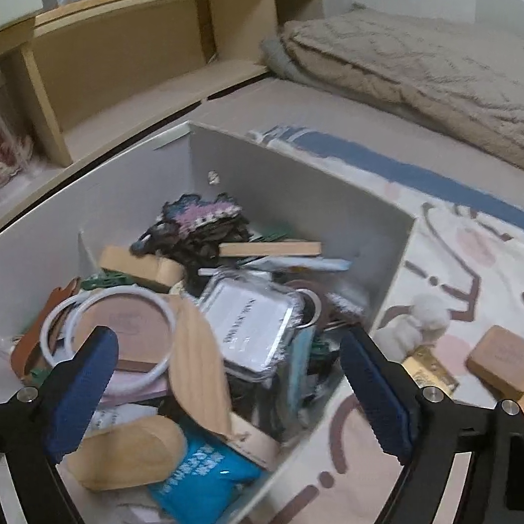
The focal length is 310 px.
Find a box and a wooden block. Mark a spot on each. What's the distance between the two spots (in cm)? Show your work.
Box: pixel (117, 199), depth ≈ 29.7 cm
Wooden block: pixel (259, 248), depth ≈ 28.7 cm
Difference across the image ≈ 15.0 cm
Depth difference = 29.7 − 28.7 = 1.0 cm
Total distance = √(difference across the image² + depth difference²) = √(15.0² + 1.0²) = 15.0 cm
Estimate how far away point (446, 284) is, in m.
0.279
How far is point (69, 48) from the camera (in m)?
0.559
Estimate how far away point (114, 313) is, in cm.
21.0
